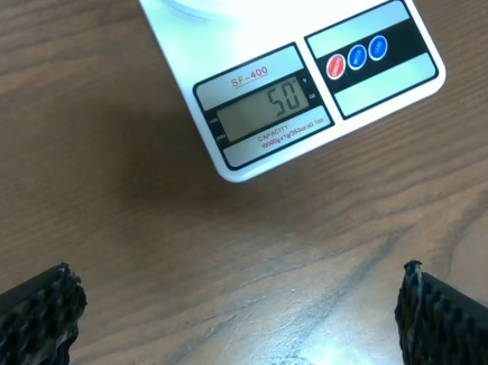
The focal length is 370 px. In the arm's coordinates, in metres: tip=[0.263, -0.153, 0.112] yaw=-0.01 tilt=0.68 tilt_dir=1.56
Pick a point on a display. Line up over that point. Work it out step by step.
Display: at (276, 102)
Spot straight below the gripper: (240, 267)
Offset right in the image: about 0.020 m
Offset up in the image: about 0.094 m
Image right, in the arm's axes = (cos(yaw), sin(yaw)) = (cos(-0.01), sin(-0.01)) = (1.000, -0.010)
Image up, in the arm's axes = (-sin(yaw), cos(yaw)) = (0.010, 1.000)
Move = offset right * image right + offset up * image up = 0.020 * (1.000, -0.010) + 0.094 * (0.010, 1.000) = (0.021, 0.094) m
Target = tip + move = (0.263, -0.153) + (0.021, 0.094) = (0.284, -0.059) m
Length of the move = sqrt(0.021^2 + 0.094^2) = 0.096 m
Lined up before moving (within 0.02 m)? 0.096 >= 0.02, so no
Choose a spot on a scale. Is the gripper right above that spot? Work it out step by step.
Scale: at (298, 47)
Spot straight below the gripper: (240, 267)
Offset right in the image: about 0.034 m
Offset up in the image: about 0.128 m
Image right, in the arm's axes = (cos(yaw), sin(yaw)) = (cos(-0.01), sin(-0.01)) = (1.000, -0.010)
Image up, in the arm's axes = (-sin(yaw), cos(yaw)) = (0.010, 1.000)
Move = offset right * image right + offset up * image up = 0.034 * (1.000, -0.010) + 0.128 * (0.010, 1.000) = (0.035, 0.128) m
Target = tip + move = (0.263, -0.153) + (0.035, 0.128) = (0.298, -0.025) m
Length of the move = sqrt(0.035^2 + 0.128^2) = 0.133 m
Lined up (within 0.02 m)? 0.133 >= 0.02, so no
